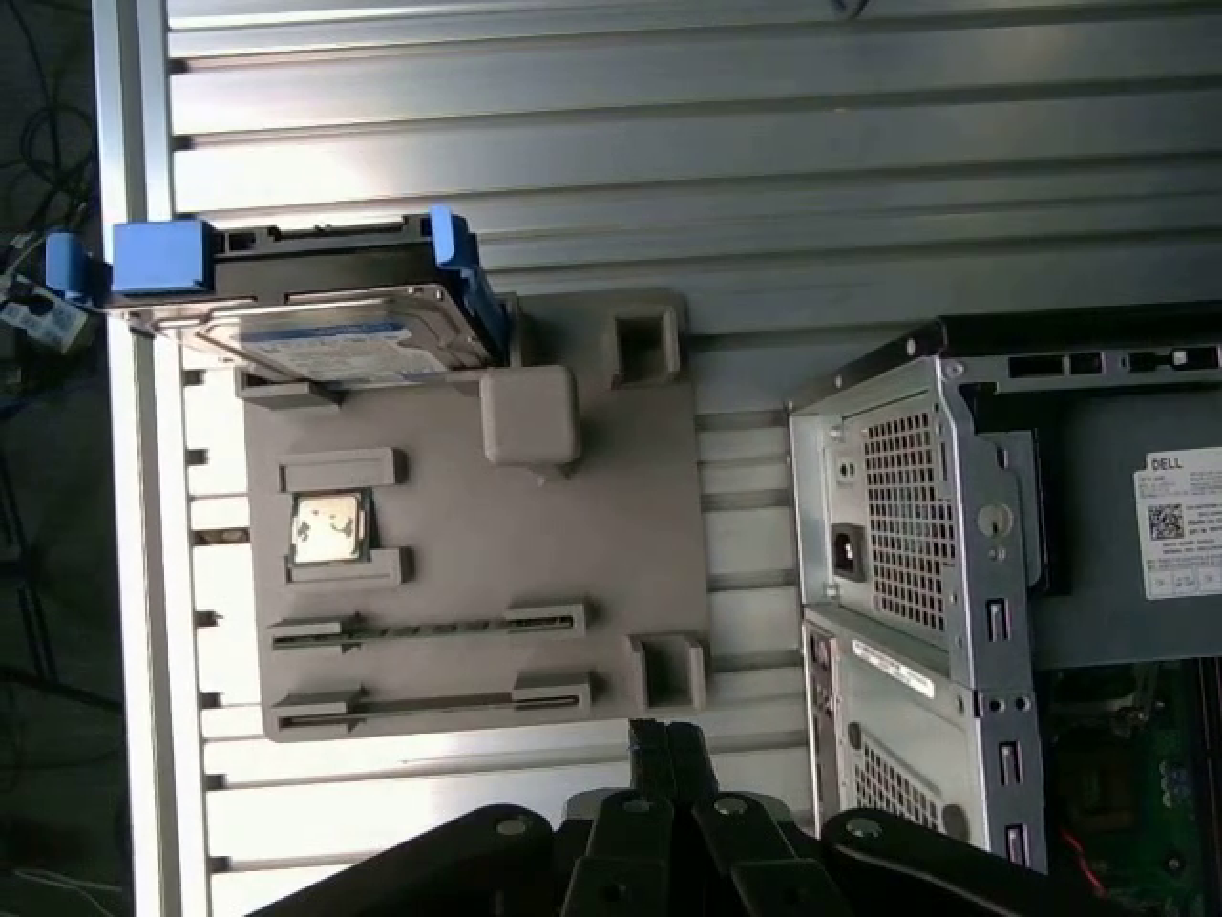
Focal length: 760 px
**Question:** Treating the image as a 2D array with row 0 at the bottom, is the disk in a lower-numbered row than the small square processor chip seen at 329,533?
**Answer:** no

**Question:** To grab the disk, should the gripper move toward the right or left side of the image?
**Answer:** left

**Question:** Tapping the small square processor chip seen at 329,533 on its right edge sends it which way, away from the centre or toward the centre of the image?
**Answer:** away from the centre

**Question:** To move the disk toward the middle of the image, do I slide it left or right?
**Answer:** right

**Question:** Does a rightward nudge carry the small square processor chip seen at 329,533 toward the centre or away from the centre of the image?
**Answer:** toward the centre

